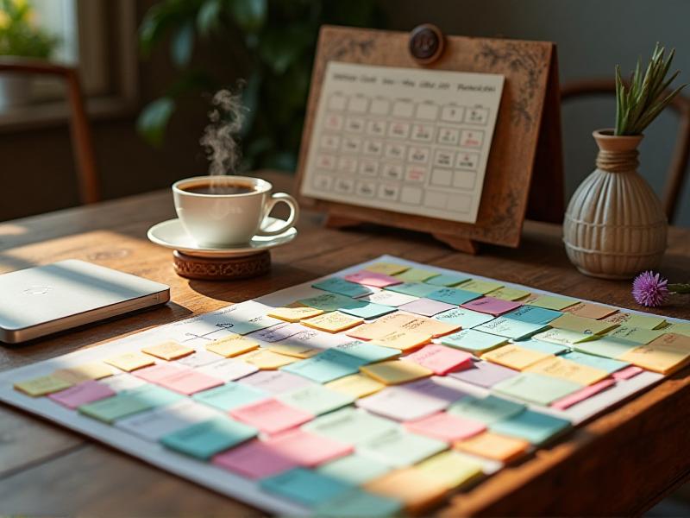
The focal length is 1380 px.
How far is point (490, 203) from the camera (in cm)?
145.6
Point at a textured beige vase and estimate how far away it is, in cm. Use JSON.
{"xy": [615, 216], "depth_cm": 135.4}
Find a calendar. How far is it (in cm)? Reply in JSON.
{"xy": [403, 139], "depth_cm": 150.9}
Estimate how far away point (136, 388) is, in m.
1.09
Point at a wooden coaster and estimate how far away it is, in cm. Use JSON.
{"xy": [222, 266], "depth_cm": 135.7}
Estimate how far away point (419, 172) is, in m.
1.49
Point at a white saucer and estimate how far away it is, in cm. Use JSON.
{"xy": [190, 248], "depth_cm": 135.8}
